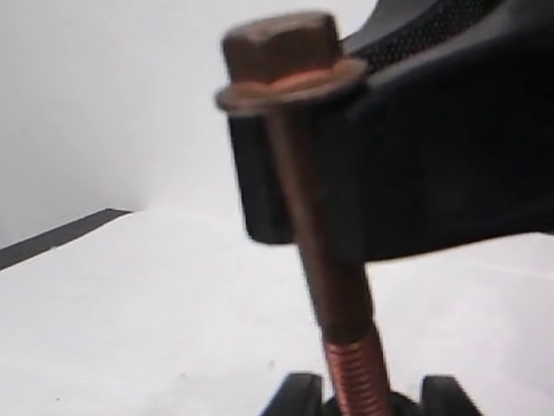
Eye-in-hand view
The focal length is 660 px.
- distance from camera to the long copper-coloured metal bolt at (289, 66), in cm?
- Roughly 8.5 centimetres from the viewpoint.
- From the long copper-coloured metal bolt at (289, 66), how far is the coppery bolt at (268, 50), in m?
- Around 0.003 metres.
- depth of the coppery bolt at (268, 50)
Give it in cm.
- 8.4 centimetres.
